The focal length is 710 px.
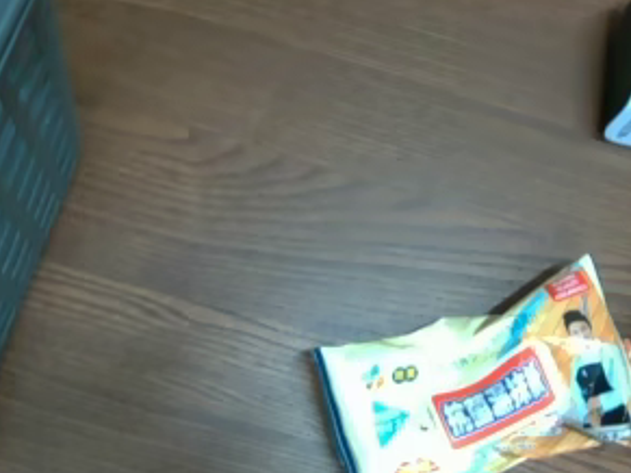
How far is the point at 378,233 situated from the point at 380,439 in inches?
5.94

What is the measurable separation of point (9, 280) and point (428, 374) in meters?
0.27

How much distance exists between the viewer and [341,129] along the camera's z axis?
0.54 m

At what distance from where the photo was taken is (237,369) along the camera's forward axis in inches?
19.25

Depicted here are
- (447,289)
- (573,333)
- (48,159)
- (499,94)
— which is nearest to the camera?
(48,159)

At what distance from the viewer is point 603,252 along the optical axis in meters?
0.54

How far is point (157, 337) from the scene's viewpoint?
487 millimetres

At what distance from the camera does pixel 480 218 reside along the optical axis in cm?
53.6

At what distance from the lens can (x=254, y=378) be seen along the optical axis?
0.49 meters

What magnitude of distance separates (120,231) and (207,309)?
8.3 centimetres

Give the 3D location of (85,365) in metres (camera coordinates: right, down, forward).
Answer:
(-0.156, 0.088, 0.478)

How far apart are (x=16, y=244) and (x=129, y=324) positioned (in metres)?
0.12

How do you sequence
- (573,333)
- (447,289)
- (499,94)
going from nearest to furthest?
(573,333) < (447,289) < (499,94)

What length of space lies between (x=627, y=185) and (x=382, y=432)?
284 millimetres

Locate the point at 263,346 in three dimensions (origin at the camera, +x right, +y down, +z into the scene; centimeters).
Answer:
(-3.6, 7.8, 49.5)

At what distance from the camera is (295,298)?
0.51 metres

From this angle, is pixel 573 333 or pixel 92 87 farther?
pixel 92 87

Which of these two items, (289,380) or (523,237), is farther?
(523,237)

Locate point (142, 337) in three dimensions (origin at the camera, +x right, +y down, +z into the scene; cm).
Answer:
(-11.9, 7.0, 48.6)

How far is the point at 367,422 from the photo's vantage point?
461 mm

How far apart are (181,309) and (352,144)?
0.580 ft

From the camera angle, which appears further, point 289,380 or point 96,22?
point 96,22

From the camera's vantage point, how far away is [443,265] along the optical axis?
524 millimetres
